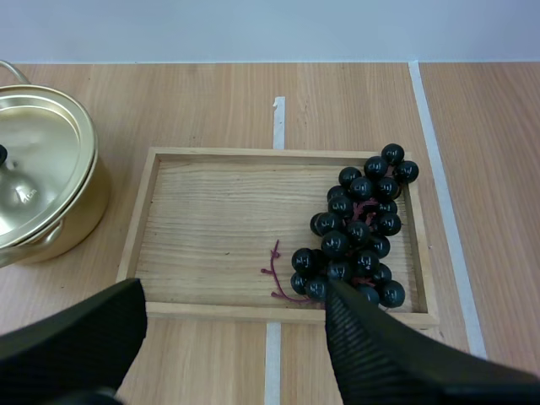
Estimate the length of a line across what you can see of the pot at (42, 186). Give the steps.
Physical size ≈ 15.3 cm
Edges: (55, 89), (55, 256)
Size in the image = 256 - 89 = 167 px
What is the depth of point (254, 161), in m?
0.329
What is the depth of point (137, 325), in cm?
11.0
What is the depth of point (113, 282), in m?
0.294
